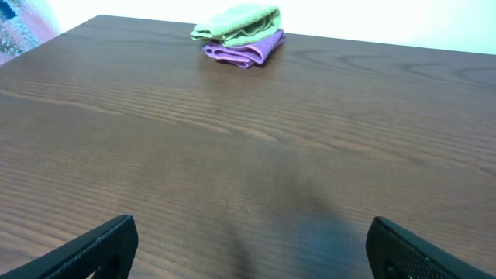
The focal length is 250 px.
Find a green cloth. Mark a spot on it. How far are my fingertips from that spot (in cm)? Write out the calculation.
Where the fingertips would meet: pixel (247, 229), depth ≈ 9.5 cm
Green cloth: pixel (249, 22), depth ≈ 43.9 cm
Ahead = object depth - fingertip depth = 43.9 - 9.5 = 34.4 cm
Right of the fingertips ≈ 0.0 cm
Down from the fingertips ≈ -23.9 cm
Straight-line distance = √(ahead² + right² + down²) = √(34.4² + 0.0² + (-23.9)²) = 41.9 cm
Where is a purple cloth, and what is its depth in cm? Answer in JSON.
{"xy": [243, 55], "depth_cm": 43.9}
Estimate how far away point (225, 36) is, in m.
0.43
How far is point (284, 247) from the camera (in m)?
0.23
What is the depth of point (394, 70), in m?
0.46
